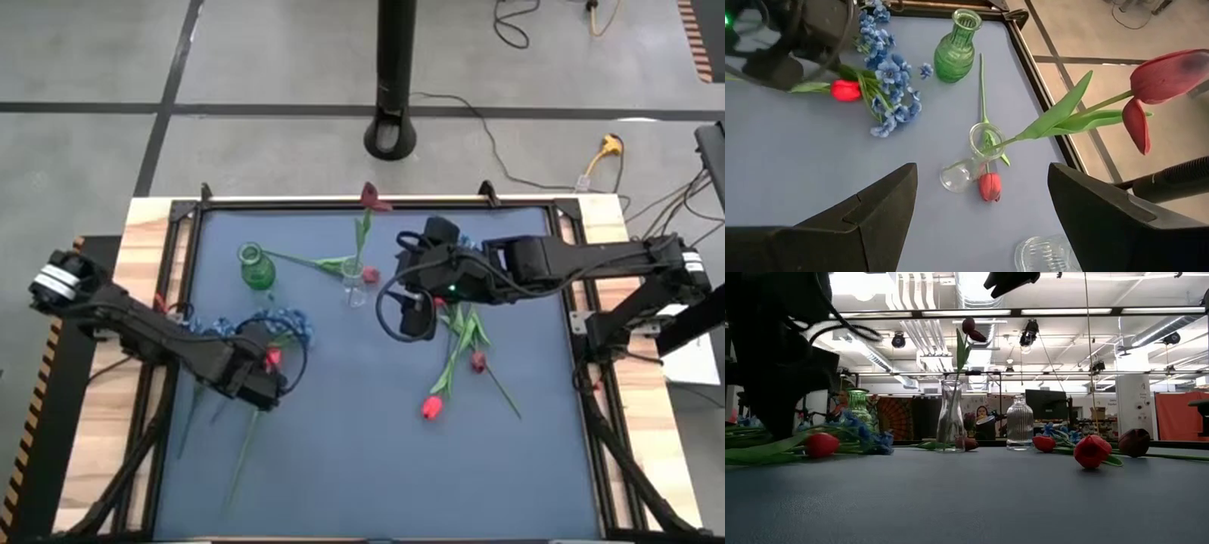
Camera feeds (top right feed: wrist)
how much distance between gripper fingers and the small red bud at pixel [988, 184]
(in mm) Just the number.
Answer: 290
